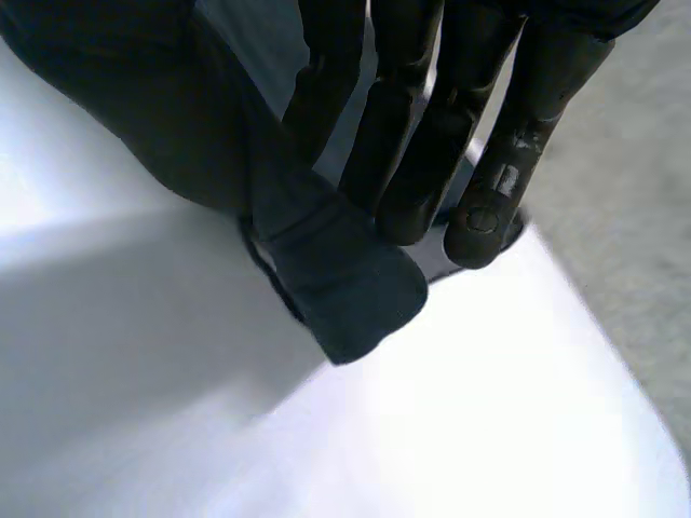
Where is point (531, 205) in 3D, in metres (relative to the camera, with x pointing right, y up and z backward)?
(0.267, 0.070, -0.596)

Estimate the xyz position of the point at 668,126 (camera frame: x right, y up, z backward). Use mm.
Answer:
(382, 151, -492)

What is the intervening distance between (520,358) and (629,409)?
0.25 meters

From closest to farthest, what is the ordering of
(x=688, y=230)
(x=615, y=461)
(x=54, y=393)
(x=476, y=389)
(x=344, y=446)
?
1. (x=54, y=393)
2. (x=344, y=446)
3. (x=476, y=389)
4. (x=615, y=461)
5. (x=688, y=230)

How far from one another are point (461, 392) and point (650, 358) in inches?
16.96

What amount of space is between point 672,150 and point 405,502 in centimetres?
51.8

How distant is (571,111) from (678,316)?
0.29 m

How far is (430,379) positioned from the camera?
0.27 m

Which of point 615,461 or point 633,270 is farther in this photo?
point 633,270

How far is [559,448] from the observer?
33.6 cm

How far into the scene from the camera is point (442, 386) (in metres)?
0.27

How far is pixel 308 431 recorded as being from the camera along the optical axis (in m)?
0.20

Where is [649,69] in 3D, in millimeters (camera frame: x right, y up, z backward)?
(358, 216, -489)

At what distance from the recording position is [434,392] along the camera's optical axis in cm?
26.6

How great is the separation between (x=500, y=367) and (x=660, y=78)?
0.41m

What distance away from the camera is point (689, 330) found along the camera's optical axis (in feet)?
1.73

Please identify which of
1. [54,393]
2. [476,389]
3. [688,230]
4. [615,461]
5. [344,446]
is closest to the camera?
[54,393]

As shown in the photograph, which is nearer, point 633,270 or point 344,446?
point 344,446

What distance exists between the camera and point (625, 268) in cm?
54.9

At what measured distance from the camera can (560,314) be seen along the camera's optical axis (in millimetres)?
494

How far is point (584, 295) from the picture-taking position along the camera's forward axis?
0.58 meters

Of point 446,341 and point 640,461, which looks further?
point 640,461

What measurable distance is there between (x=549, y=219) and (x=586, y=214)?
1.84 inches
